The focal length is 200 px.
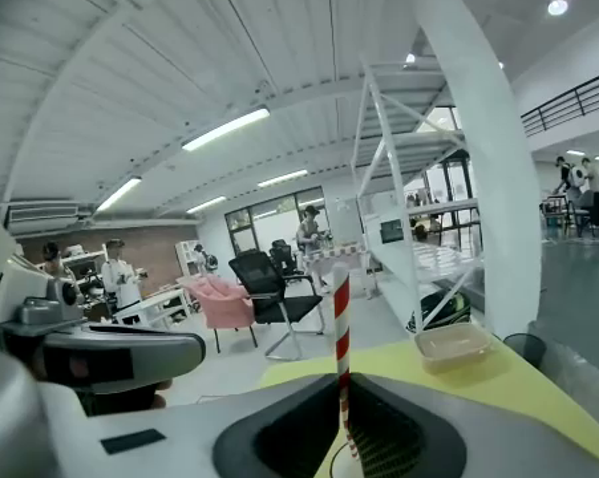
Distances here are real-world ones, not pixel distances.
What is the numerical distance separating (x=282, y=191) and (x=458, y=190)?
586.0 cm

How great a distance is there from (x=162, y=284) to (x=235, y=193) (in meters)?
3.18

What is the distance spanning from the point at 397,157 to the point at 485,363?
1.51 m

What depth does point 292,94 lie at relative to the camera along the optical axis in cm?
253.0

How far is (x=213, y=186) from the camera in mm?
5304

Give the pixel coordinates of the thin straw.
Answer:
[340,315]

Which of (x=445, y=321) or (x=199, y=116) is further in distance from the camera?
(x=199, y=116)

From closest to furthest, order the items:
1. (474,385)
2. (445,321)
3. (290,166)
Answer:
(474,385)
(445,321)
(290,166)

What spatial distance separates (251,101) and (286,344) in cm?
309.5

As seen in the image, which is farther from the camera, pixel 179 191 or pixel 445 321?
pixel 179 191

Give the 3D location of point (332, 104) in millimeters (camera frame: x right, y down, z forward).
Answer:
(432, -2149, 2950)

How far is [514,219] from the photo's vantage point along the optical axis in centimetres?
64.7

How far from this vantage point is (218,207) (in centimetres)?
579.9

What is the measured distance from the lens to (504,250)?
68.8 cm

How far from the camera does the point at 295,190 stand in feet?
18.05

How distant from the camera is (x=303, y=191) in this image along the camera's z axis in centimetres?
548.7

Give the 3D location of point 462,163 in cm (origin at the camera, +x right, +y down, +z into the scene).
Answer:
(547.1, -292.0, 551.3)

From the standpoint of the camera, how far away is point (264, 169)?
16.181 ft
